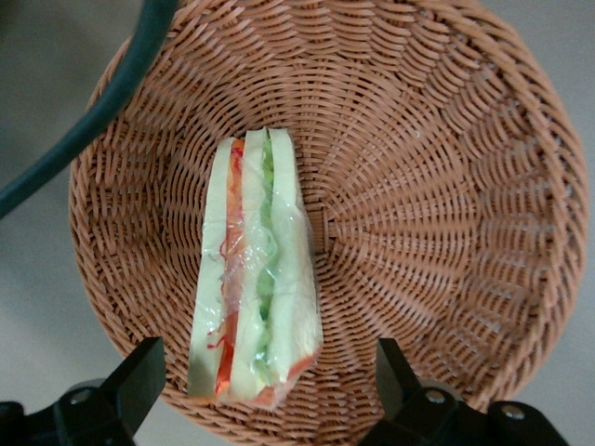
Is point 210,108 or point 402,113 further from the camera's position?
point 210,108

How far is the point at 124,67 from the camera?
0.573 feet

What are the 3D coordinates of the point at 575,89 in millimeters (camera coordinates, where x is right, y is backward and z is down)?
(161, -210, -81)

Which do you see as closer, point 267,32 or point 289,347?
point 289,347

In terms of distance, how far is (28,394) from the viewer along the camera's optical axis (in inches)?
13.52

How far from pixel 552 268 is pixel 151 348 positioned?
189 mm

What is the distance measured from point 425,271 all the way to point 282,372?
12.6cm

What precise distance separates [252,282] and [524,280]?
14.7 cm

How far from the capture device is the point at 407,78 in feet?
0.698

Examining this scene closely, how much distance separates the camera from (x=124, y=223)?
0.806 ft

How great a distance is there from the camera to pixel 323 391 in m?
0.253

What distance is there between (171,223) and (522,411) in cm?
23.1

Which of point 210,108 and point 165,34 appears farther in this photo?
point 210,108

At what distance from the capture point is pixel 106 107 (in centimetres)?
18.8

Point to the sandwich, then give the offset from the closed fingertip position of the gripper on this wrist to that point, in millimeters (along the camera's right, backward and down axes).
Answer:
(256, 297), offset (-7, 6, -22)

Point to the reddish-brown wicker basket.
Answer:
[446, 186]

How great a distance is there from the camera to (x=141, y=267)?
25.6 cm

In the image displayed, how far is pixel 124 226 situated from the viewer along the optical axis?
24.7cm

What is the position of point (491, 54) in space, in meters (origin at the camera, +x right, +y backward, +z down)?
(0.089, -0.167, -0.081)
